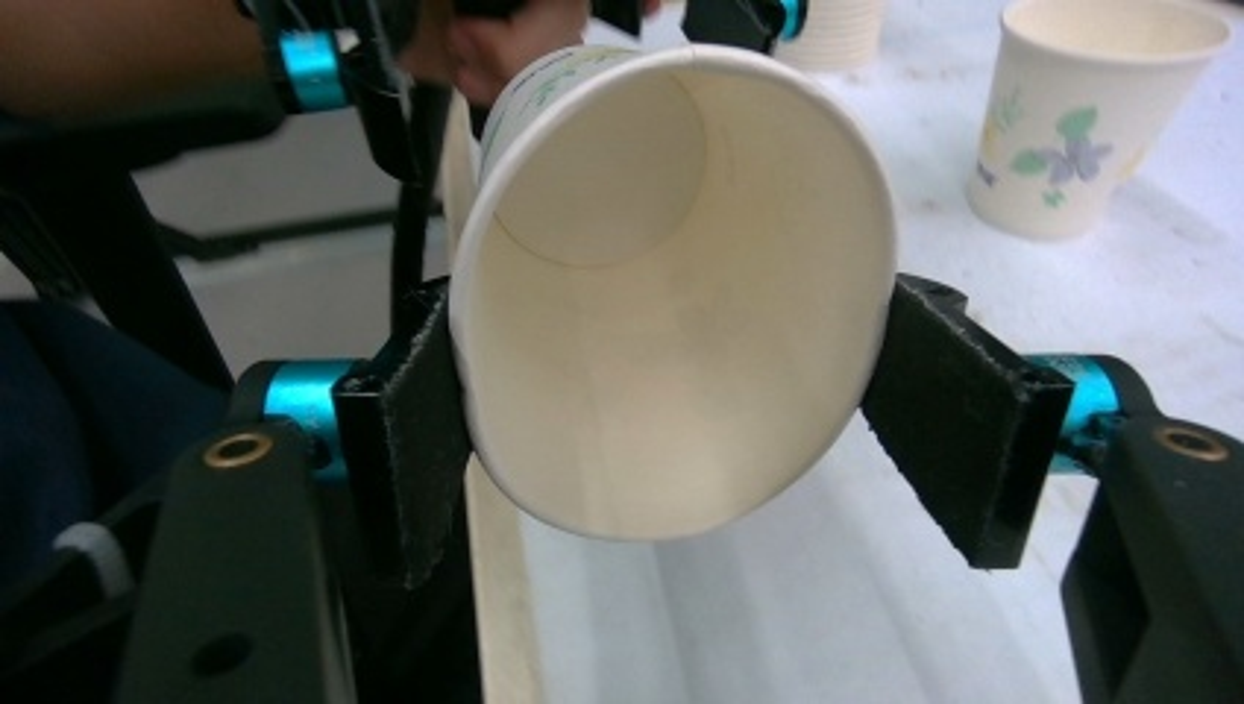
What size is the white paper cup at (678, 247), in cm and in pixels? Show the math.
Physical size ≈ 7.0 cm
Edge pixels: (620, 538), (718, 49)
Size in pixels = √((718 − 620)² + (538 − 49)²) = 499 px
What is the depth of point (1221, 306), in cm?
23.9
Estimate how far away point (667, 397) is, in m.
0.122
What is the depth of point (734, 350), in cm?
12.4
